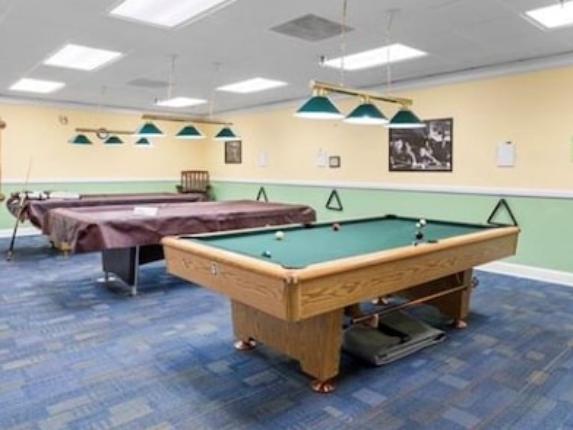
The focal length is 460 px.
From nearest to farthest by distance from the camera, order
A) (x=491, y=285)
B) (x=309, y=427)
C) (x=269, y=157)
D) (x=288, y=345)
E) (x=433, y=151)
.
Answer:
(x=309, y=427), (x=288, y=345), (x=491, y=285), (x=433, y=151), (x=269, y=157)

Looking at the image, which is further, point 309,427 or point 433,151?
point 433,151

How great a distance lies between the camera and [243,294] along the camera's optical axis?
8.53 feet

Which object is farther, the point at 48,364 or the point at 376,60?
the point at 376,60

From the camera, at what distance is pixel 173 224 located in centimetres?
495

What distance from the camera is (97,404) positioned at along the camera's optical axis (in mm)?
2714

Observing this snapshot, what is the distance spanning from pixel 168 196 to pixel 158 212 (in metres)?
2.79

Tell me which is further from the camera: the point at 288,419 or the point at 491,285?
the point at 491,285

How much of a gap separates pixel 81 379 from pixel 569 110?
5.09 metres

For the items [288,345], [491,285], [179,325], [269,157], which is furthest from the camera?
[269,157]

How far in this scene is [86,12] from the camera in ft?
12.5

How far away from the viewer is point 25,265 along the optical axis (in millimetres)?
6156

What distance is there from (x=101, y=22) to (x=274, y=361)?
10.6ft

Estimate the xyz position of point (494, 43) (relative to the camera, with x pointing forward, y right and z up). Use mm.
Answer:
(4362, 2115, 1741)

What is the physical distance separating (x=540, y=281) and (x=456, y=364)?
262 cm

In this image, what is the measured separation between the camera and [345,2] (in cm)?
337

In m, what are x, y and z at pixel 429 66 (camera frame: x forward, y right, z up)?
(5.43, 1.77, 1.84)

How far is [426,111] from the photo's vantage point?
6106 millimetres

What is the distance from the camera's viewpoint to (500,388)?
2735mm

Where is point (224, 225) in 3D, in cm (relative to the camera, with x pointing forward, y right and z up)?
(525, -68, -11)

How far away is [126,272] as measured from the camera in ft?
16.4

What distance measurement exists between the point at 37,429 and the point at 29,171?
7.21m

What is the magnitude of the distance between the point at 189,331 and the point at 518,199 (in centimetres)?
393
